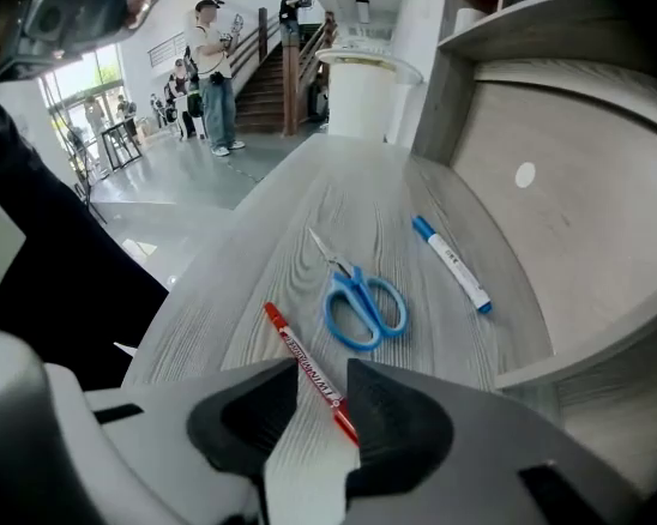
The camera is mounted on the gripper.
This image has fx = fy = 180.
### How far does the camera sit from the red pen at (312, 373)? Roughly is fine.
around 11cm

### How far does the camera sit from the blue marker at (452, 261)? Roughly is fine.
around 19cm

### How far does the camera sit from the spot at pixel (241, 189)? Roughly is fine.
around 114cm

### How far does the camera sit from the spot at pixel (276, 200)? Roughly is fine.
around 26cm

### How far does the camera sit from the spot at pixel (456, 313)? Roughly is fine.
around 16cm

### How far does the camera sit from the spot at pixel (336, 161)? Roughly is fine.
around 38cm

